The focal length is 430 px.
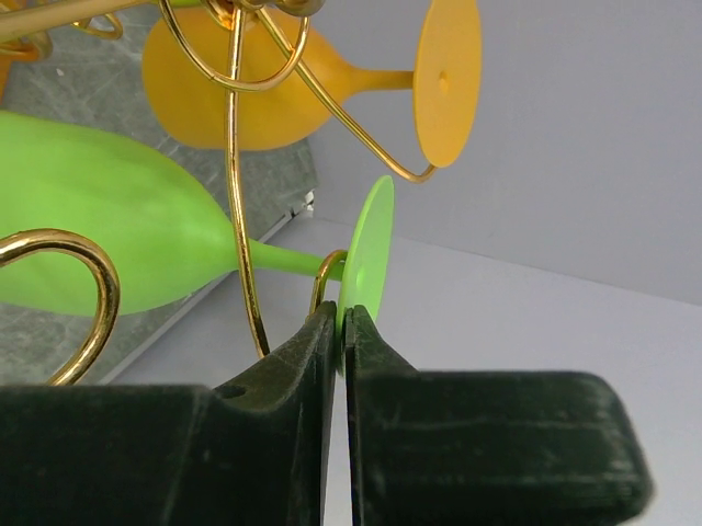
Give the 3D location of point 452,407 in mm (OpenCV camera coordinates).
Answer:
(8, 12, 36)

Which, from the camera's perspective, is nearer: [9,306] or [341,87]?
[341,87]

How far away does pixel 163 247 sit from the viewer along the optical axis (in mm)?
167

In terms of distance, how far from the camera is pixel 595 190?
0.44 metres

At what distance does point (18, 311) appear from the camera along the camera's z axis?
36.8cm

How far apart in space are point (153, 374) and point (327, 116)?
0.40 metres

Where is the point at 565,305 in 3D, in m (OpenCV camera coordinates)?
(0.231, 0.051, 0.480)

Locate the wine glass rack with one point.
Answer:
[242,219]

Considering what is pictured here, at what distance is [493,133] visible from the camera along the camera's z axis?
47.0cm

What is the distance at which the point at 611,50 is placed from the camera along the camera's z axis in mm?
371

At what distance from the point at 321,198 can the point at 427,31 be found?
1.730 feet

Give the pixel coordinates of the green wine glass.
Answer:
(133, 236)

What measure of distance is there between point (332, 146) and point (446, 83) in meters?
0.43

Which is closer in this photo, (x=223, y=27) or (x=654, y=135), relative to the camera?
(x=223, y=27)

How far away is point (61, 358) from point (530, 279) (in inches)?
20.00

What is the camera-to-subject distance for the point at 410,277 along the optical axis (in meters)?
0.56

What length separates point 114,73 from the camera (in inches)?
15.36

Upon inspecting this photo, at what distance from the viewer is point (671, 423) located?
0.36 meters

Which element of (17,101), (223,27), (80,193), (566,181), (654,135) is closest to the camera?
(223,27)
